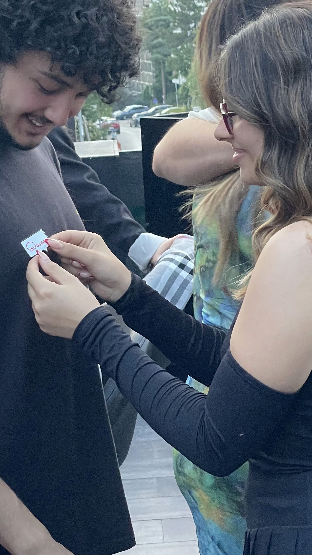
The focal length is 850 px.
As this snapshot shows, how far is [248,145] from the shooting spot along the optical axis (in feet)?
4.08

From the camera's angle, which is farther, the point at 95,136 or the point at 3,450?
the point at 95,136

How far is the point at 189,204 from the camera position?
234 centimetres

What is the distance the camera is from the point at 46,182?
171 cm

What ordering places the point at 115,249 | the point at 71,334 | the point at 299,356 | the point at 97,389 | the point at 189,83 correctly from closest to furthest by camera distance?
the point at 299,356 → the point at 71,334 → the point at 97,389 → the point at 115,249 → the point at 189,83

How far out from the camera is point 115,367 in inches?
52.8

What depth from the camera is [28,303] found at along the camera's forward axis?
1509 mm

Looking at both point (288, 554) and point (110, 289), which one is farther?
point (110, 289)

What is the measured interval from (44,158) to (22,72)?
29cm

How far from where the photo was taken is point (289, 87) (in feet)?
3.86

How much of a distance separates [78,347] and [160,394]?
0.37m

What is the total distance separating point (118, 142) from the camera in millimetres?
4727

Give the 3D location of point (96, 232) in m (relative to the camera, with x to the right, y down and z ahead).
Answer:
(-0.16, -0.12, 2.33)

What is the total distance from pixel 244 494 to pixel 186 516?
191cm

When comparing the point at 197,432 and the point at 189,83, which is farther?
the point at 189,83

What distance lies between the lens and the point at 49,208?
1658 mm

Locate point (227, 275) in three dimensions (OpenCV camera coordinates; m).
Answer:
(0.14, 0.00, 1.63)

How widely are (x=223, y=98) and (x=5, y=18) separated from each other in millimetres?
488

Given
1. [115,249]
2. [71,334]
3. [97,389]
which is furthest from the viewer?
[115,249]

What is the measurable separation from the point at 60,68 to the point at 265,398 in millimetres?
740

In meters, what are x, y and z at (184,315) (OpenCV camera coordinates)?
(0.05, 0.07, 1.60)

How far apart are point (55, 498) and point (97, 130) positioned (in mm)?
3315

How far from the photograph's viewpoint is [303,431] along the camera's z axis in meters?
1.20
